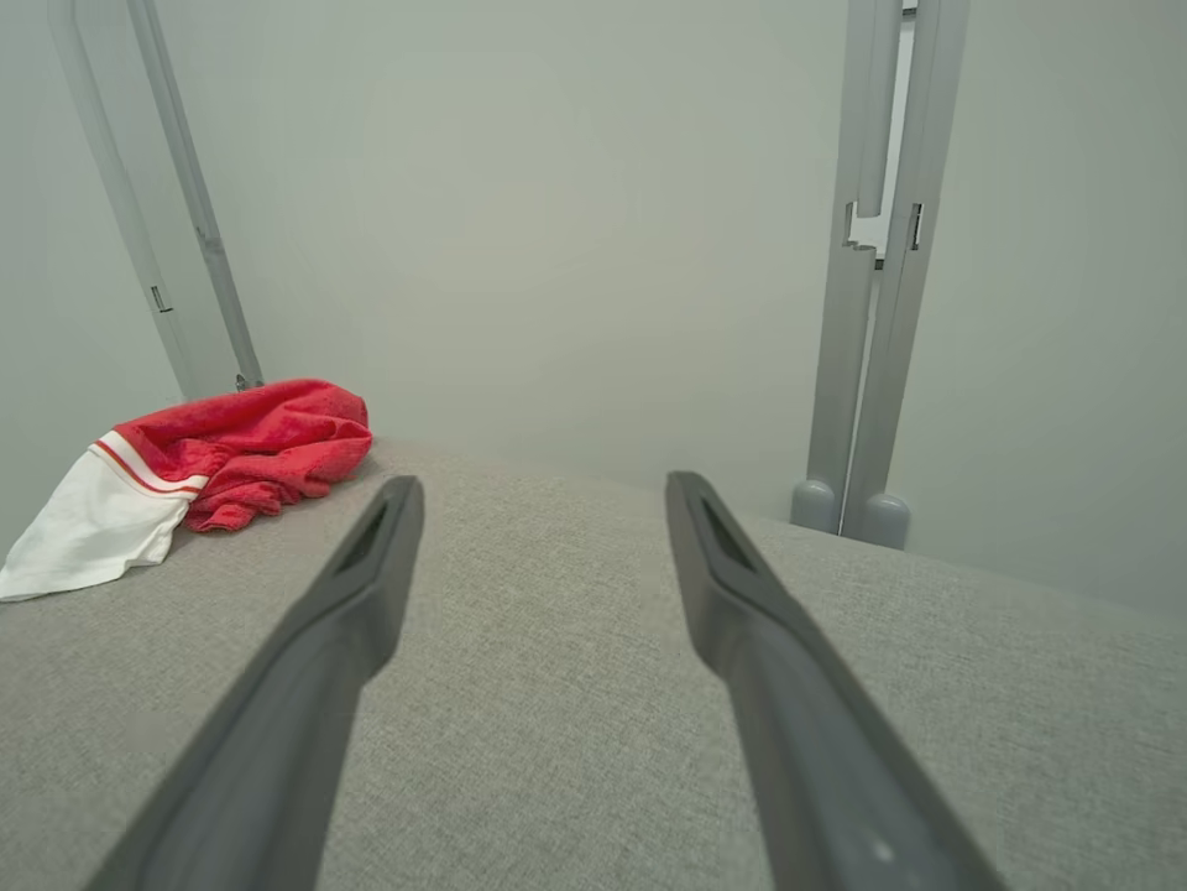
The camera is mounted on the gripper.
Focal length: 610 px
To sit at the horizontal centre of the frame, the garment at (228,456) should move right.
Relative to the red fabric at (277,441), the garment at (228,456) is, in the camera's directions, 0.03 metres to the left, 0.01 metres down and 0.01 metres back.
